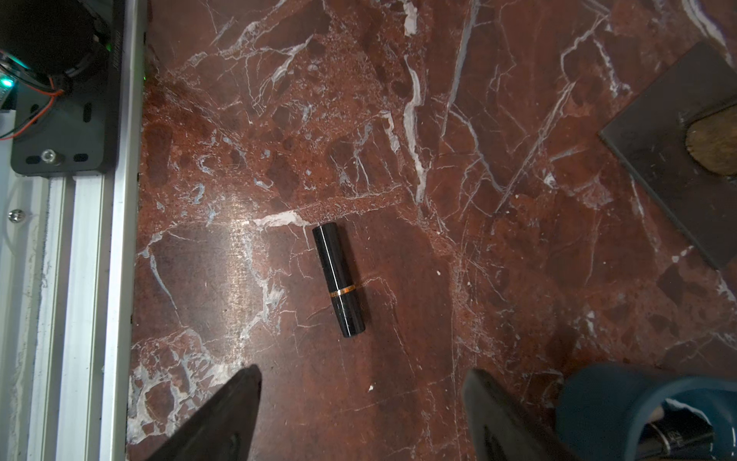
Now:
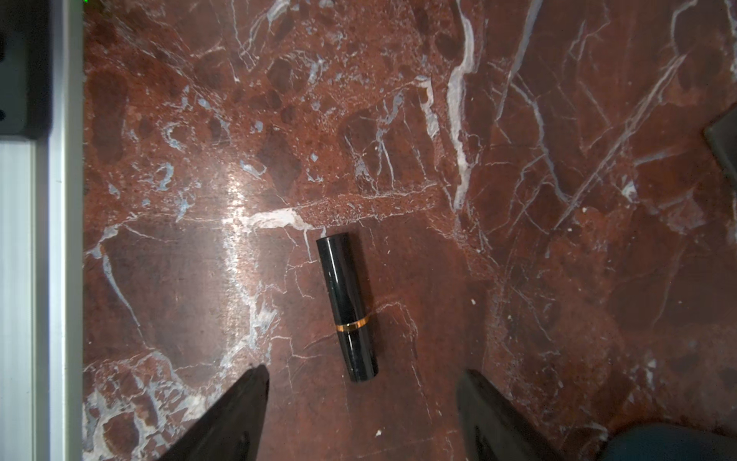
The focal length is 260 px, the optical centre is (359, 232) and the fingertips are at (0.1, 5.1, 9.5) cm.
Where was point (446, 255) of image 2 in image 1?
[413, 238]
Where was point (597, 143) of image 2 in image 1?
[519, 147]
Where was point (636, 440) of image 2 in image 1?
[589, 382]
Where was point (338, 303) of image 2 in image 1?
[331, 275]
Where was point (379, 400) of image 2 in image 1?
[370, 359]
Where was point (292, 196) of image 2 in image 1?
[293, 201]
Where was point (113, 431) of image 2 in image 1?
[153, 398]
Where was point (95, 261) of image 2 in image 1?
[144, 260]
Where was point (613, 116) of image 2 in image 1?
[529, 127]
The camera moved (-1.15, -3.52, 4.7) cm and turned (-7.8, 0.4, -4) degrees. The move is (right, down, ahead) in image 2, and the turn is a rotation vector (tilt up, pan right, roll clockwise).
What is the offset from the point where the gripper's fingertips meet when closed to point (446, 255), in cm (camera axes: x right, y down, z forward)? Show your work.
Same point in image 1: (413, 238)
Lens distortion: small
Without the rotation = (413, 238) rotated by (7.8, -0.4, 4) degrees = (412, 206)
Shift in y = 206 - 255 = -49 px
Pixels from centre = 206 - 232 = -26 px
Depth = (focal length * move down - pixels from centre * move ahead) / shift = (260 * (-3.52) - (-26) * 4.7) / (-49) = (-915.2 - (-122.2)) / (-49) = -793 / (-49) = 16.2 cm
Right of the camera = (x - centre x) * depth / focal length = (446 - 359) * 16.2 / 260 = 5.4 cm
Down from the camera = (y - centre y) * depth / focal length = (255 - 232) * 16.2 / 260 = 1.4 cm
Offset = (right, down, depth) - fingertips = (5.4, 1.4, 16.2) - (0.1, 5.1, 9.5) = (5.3, -3.7, 6.7) cm
Would the fingertips close on that exact spot? no
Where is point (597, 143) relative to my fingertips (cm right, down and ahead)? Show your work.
Same point in image 1: (519, 147)
Lens distortion: small
Without the rotation = (519, 147) rotated by (7.8, -0.4, 4) degrees = (532, 118)
Shift in x = 532 - 597 = -65 px
Pixels from centre = 532 - 359 = 173 px
Depth = (focal length * move right - pixels from centre * move ahead) / shift = (260 * (-1.15) - 173 * 4.7) / (-65) = (-299 - 813.1) / (-65) = -1112.1 / (-65) = 17.1 cm
Right of the camera ~ 15.7 cm
Down from the camera ~ -5.5 cm
Offset = (right, down, depth) - fingertips = (15.7, -5.5, 17.1) - (0.1, 5.1, 9.5) = (15.6, -10.6, 7.6) cm
Would the fingertips close on that exact spot? no
